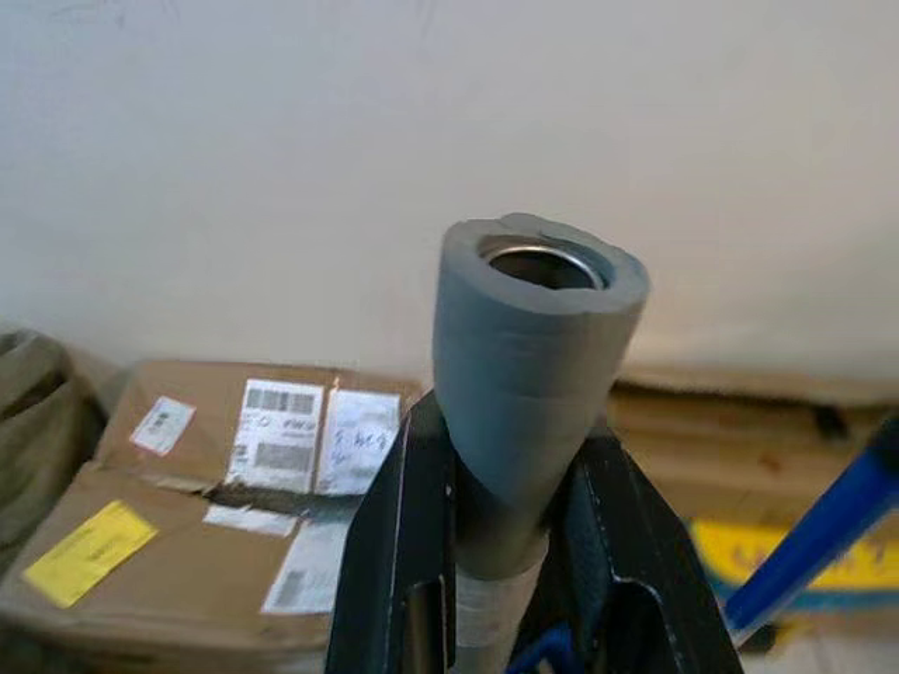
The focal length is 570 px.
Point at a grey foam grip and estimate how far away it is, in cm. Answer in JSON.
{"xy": [541, 301], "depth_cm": 6.0}
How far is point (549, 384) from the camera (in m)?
0.065
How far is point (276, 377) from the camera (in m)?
0.697
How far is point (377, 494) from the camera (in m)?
0.072
